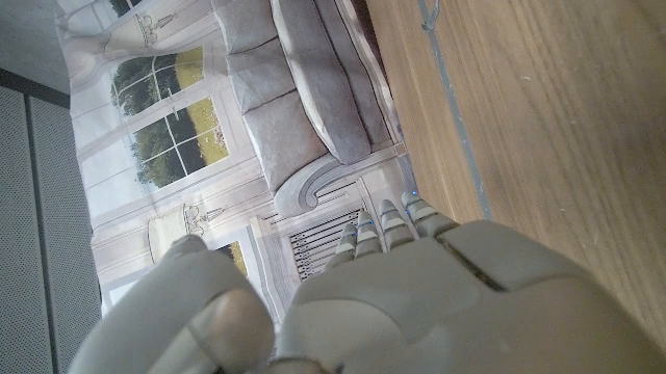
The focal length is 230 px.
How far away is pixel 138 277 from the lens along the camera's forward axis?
23.22 inches

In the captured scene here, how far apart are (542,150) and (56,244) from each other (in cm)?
160.4

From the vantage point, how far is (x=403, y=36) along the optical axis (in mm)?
372

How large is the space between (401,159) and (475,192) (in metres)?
0.28

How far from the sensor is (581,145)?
0.13 m

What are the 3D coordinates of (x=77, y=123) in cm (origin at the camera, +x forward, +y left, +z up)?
(66.1, 71.5, 18.5)

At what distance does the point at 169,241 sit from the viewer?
594 mm

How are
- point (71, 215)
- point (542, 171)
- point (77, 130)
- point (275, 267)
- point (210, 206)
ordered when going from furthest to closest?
point (71, 215) > point (77, 130) > point (210, 206) > point (275, 267) > point (542, 171)

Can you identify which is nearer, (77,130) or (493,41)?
(493,41)

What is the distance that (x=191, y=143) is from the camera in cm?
59.9

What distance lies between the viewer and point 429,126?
0.36m

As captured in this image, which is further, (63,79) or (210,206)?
(63,79)

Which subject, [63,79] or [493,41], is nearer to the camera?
[493,41]

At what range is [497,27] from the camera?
16.8cm

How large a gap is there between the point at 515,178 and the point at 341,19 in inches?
23.59

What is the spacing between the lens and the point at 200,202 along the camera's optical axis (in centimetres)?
59.6

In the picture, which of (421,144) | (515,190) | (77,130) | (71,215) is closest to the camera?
(515,190)

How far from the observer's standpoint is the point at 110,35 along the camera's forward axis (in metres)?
0.70

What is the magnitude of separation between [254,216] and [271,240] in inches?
2.72

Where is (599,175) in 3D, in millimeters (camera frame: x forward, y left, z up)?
(122, -143, 9)

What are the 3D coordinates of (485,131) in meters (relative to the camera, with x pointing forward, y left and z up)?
(0.214, -0.145, 0.053)

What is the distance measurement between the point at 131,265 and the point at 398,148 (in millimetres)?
723

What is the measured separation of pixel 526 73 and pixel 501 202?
0.352 feet
